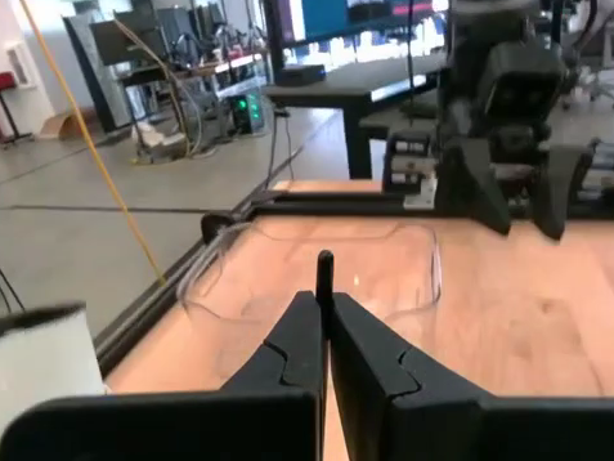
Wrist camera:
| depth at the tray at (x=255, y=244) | 70.3 centimetres |
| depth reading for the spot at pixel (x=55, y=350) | 23.4 centimetres |
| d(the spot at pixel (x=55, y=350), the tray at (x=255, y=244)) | 47.5 centimetres |
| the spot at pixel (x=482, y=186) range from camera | 29.1 centimetres |
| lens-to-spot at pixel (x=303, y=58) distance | 122.2 centimetres |
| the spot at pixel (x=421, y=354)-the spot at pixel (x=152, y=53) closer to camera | the spot at pixel (x=421, y=354) |
